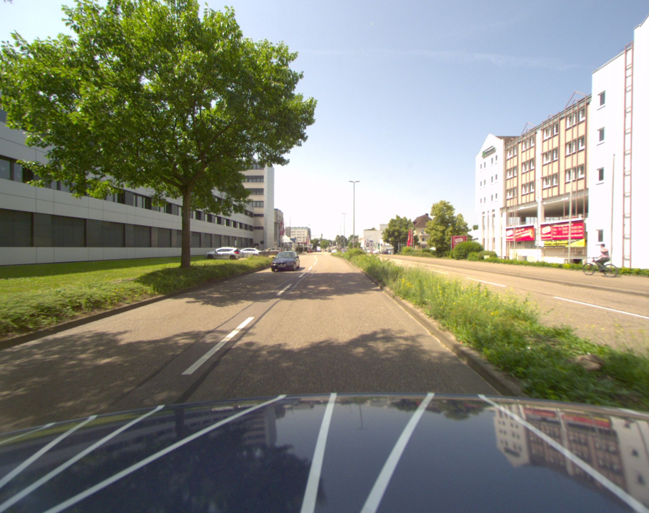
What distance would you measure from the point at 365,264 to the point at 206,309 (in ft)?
42.1

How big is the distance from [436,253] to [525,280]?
108 ft

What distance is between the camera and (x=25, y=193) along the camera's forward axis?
60.6ft

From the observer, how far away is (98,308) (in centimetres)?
722

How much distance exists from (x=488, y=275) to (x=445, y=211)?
2864cm

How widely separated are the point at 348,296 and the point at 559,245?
33.2 meters

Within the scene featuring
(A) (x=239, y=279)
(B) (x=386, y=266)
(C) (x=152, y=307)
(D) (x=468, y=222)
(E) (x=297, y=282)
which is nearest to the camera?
(C) (x=152, y=307)

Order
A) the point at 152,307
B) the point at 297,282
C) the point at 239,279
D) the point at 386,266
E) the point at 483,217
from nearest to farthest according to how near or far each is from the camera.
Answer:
the point at 152,307
the point at 297,282
the point at 386,266
the point at 239,279
the point at 483,217

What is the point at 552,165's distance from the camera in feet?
105

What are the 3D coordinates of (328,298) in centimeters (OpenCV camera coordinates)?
(16, 136, 949)

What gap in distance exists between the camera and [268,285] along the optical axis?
13.3 m

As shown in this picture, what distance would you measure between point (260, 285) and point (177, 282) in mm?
3351

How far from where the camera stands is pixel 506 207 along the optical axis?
41.0 metres

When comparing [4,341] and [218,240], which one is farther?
[218,240]

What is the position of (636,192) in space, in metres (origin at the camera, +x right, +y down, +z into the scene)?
(22.54, -4.60, 19.91)

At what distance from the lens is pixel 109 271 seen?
16.8 meters

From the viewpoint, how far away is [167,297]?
31.8 ft

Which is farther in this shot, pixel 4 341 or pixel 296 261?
pixel 296 261

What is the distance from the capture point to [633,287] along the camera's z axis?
38.2 feet

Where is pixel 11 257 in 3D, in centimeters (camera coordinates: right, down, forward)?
(-1857, 1, 1776)

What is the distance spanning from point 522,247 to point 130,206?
4669cm

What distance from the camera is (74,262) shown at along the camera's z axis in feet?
72.6

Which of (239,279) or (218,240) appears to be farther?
(218,240)
